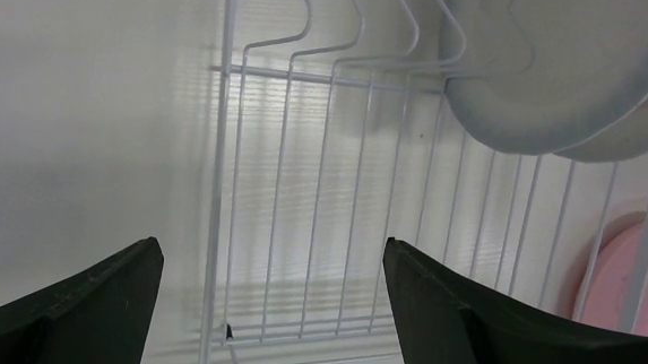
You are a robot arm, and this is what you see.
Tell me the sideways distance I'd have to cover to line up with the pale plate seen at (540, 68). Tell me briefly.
6.0 inches to the right, more or less.
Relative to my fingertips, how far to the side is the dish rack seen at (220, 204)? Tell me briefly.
Best guess: 1.6 inches to the left.
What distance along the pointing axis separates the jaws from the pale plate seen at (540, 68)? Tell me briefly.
I'd say 5.4 inches.
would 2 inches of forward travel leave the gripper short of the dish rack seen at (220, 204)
Yes.
